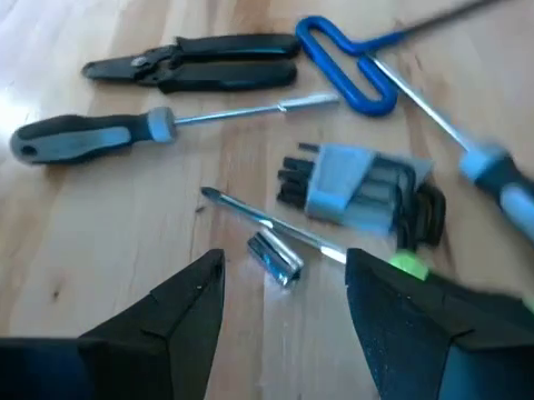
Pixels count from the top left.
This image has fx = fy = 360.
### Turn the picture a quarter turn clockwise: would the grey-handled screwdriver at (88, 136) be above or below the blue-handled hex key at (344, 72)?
Above.

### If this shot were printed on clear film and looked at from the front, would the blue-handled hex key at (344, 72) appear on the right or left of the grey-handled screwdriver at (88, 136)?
Right.

